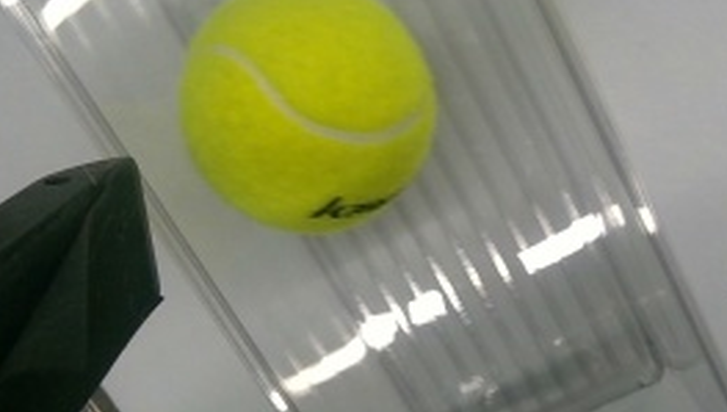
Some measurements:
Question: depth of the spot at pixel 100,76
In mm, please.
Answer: 206 millimetres

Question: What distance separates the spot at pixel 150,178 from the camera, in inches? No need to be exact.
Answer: 8 inches

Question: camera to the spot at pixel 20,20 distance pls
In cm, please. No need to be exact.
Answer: 20 centimetres

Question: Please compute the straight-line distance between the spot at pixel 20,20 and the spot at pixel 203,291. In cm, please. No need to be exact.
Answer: 11 centimetres

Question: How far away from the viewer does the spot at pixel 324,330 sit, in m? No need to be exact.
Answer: 0.22 metres

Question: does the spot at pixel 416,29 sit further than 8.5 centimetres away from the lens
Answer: yes

